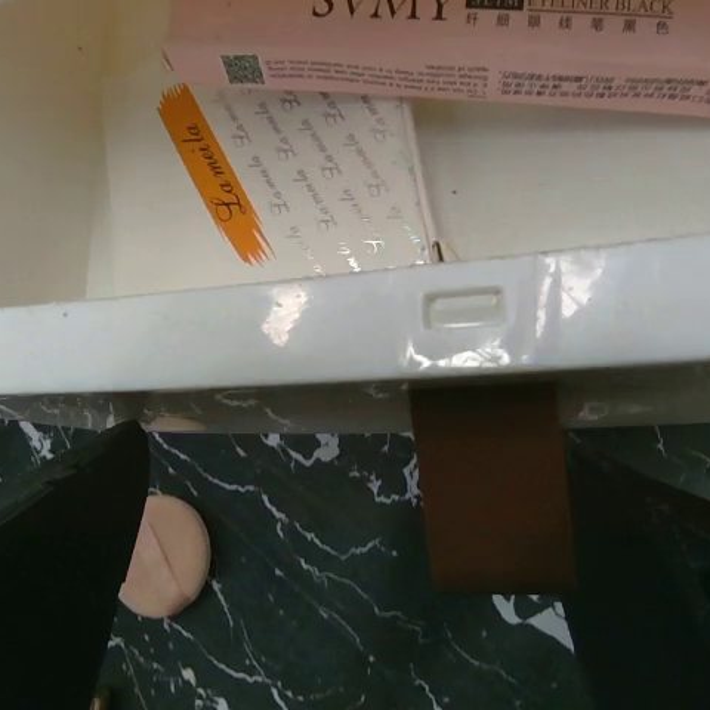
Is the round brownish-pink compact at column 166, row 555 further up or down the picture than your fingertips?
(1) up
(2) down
2
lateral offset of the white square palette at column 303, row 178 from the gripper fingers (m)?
left: 0.011m
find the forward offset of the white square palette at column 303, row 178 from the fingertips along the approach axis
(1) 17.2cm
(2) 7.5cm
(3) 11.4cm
2
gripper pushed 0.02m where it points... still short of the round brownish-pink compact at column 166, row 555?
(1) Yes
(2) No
1
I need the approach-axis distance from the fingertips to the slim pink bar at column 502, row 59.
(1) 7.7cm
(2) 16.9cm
1
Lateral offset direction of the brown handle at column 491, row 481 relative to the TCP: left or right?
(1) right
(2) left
1
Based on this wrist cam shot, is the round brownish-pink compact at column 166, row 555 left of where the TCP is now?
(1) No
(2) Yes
2
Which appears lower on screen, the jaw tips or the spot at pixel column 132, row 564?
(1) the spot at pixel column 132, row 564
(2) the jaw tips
1
